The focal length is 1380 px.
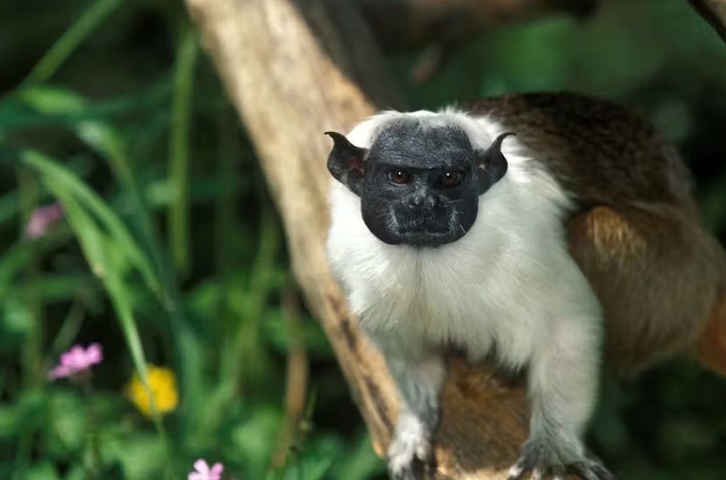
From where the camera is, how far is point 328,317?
318cm

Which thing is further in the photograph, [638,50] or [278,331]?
[638,50]

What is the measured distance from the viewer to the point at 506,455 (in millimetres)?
2808

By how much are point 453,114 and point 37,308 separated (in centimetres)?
172

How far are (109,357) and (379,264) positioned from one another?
239 cm

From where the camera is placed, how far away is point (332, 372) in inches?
199

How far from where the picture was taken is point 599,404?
4195 mm

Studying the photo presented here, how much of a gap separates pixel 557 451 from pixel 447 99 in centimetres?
272

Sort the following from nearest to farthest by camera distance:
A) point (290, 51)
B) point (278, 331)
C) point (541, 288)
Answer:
point (541, 288), point (290, 51), point (278, 331)

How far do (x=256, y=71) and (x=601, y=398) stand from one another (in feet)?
4.90

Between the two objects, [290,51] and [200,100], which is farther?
[200,100]

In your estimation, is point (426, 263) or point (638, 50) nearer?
point (426, 263)

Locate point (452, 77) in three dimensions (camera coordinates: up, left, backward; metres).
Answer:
(0.66, -0.37, -5.58)

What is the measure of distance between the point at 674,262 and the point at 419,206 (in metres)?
0.80

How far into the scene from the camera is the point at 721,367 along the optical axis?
3.32 meters

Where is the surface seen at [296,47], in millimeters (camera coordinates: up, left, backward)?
(469, 163, -3357)

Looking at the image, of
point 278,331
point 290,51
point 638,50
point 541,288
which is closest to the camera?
point 541,288

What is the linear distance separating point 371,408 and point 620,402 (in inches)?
63.6

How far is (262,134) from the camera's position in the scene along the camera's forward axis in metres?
3.33

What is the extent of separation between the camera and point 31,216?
4.03m

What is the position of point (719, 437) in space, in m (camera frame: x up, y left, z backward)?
(-0.66, -1.18, -4.54)

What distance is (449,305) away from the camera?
2720mm

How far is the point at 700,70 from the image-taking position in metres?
5.03
